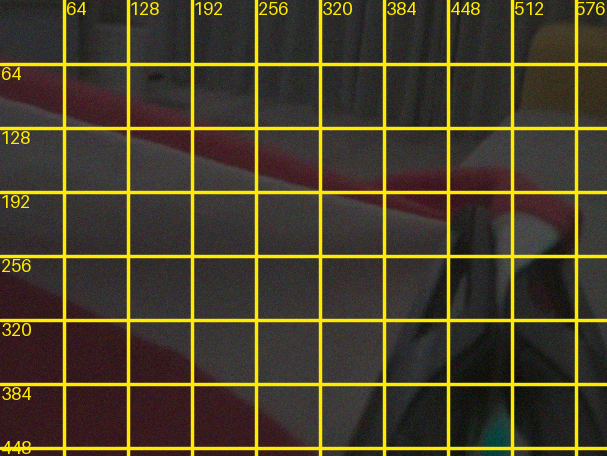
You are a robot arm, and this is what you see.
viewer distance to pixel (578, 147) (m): 1.95
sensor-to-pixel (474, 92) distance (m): 3.63
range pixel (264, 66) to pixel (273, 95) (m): 0.16
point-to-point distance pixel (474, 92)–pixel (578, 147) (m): 1.75
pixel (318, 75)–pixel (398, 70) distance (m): 0.44
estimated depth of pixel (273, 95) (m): 4.06
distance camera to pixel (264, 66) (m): 4.04
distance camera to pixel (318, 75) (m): 3.93
